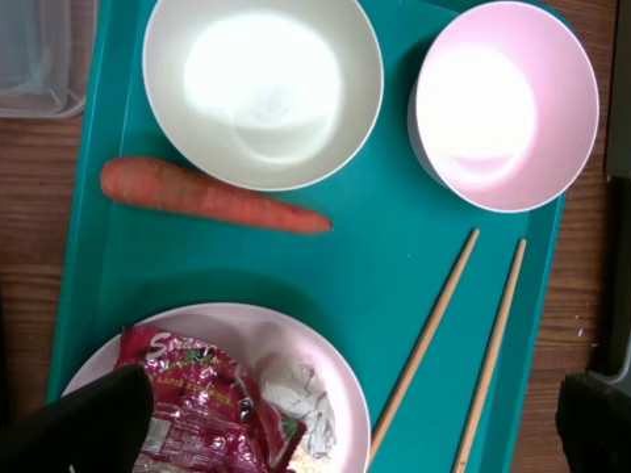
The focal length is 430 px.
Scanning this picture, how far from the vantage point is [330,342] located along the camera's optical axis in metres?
0.283

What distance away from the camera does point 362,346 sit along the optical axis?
286 millimetres

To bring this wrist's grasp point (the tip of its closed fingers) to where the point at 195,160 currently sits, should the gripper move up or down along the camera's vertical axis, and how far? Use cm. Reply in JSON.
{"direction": "up", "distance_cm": 7.1}

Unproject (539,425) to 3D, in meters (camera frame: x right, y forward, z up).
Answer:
(0.176, 0.318, -0.149)

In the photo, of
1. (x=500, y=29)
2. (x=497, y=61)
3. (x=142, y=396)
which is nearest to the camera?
(x=142, y=396)

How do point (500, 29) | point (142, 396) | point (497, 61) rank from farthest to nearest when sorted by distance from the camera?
point (497, 61) → point (500, 29) → point (142, 396)

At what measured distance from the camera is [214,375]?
0.254m

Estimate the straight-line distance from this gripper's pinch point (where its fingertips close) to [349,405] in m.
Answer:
0.193

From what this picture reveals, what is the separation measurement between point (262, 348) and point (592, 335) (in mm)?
256

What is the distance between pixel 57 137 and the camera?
0.254 meters

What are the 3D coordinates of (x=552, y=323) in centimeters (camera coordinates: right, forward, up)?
(18.2, 31.1, -6.7)

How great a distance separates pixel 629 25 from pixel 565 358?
0.824 feet

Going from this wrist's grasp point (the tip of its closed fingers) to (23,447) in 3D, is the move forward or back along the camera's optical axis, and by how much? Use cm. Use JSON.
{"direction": "back", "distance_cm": 3.0}

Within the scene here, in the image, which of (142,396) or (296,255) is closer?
(142,396)

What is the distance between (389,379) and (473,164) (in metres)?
0.158

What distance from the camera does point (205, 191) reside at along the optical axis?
0.240 meters

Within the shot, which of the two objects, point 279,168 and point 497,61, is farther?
point 497,61

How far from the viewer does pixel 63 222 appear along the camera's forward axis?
0.259 meters

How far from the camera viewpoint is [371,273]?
282 millimetres

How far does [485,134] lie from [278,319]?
185 mm

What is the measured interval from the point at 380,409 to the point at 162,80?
0.242 m

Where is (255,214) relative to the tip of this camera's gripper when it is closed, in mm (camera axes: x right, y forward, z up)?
(-42, 155, 46)

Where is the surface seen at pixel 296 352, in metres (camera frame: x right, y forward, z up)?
(-0.011, 0.266, -0.072)

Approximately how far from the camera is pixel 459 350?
0.973 ft

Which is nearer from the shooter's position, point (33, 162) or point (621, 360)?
point (33, 162)

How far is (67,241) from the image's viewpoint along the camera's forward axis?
0.246m

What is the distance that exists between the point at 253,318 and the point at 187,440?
77 mm
